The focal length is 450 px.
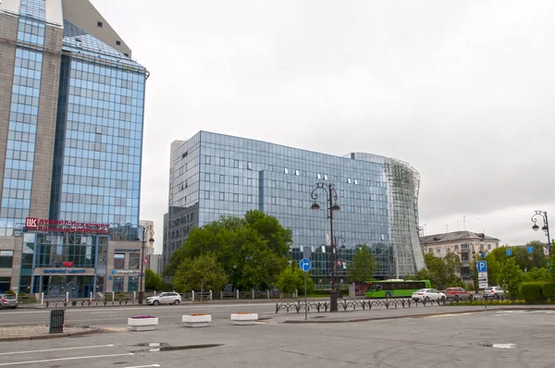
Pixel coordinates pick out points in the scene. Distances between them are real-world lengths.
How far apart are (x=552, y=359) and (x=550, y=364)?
2.79ft

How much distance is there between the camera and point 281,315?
106ft

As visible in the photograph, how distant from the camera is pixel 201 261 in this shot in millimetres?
63844

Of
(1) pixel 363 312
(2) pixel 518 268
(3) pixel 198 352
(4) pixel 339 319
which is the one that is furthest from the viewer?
(2) pixel 518 268

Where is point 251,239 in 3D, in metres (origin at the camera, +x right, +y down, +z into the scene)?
(-4.21, 8.80, 71.56)

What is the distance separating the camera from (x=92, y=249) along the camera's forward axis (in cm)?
7881

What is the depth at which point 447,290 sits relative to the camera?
67.8 metres

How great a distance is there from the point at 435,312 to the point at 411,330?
14715 mm

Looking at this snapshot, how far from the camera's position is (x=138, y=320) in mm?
21438

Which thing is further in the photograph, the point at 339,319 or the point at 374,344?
the point at 339,319

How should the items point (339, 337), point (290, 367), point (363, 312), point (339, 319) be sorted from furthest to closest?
point (363, 312)
point (339, 319)
point (339, 337)
point (290, 367)

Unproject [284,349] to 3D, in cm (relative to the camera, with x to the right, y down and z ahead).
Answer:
(21, 505, 1370)

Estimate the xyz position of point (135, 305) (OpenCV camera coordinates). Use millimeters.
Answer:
(-15552, 13323, 49031)

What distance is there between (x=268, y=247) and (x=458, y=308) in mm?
43330

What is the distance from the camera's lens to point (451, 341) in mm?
14906

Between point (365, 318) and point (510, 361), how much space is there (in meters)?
15.8

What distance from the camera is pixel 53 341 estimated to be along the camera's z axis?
55.8 feet

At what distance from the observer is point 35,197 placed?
261 feet

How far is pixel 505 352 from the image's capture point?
40.1 ft

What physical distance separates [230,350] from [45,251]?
234ft

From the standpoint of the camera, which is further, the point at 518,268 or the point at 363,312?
the point at 518,268

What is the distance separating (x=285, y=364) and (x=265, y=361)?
0.82 m

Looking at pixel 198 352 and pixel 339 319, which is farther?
pixel 339 319
